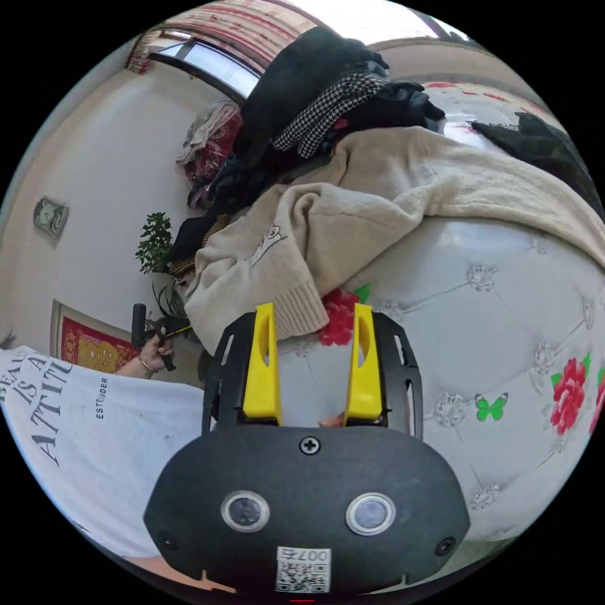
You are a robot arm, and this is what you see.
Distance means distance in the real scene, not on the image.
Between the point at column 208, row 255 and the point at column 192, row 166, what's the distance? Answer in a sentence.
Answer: They're about 165.1 cm apart.
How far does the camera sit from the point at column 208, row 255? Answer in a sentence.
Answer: It's roughly 71.2 cm from the lens.
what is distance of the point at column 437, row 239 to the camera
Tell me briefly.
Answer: Roughly 23.3 cm from the viewpoint.
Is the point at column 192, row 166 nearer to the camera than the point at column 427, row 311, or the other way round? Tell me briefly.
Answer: The point at column 427, row 311, I think.
